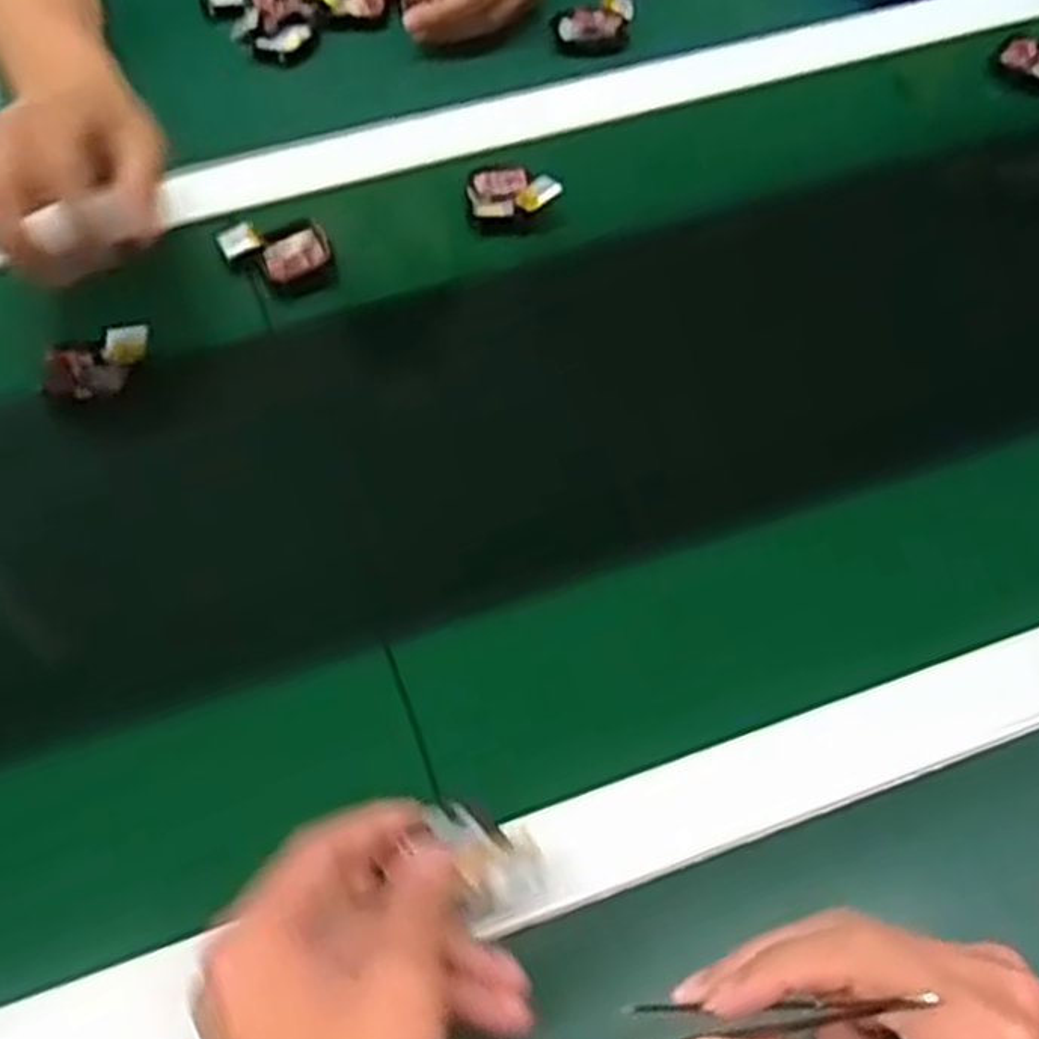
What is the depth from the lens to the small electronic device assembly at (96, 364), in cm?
59.9
